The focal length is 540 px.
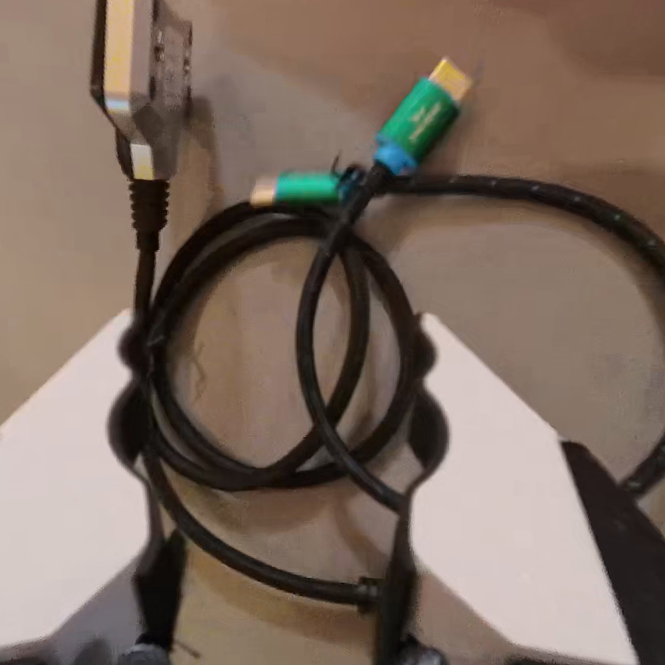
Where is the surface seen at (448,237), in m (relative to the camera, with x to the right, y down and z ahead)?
(0.043, -0.035, 0.216)

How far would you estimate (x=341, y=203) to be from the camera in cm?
21.4

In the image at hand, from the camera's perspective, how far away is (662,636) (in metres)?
0.064

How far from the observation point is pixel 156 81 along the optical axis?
0.181 meters

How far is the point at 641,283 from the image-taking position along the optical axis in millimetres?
196

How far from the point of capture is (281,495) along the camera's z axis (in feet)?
0.737

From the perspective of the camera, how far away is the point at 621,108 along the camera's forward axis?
0.204m

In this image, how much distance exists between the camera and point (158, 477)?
0.223 meters

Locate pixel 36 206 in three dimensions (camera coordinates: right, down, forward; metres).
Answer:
(-0.161, -0.066, 0.280)

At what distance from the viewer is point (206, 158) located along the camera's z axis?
0.251 metres

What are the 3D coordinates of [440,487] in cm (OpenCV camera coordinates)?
(1.6, 2.4, 8.2)

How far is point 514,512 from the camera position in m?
0.079
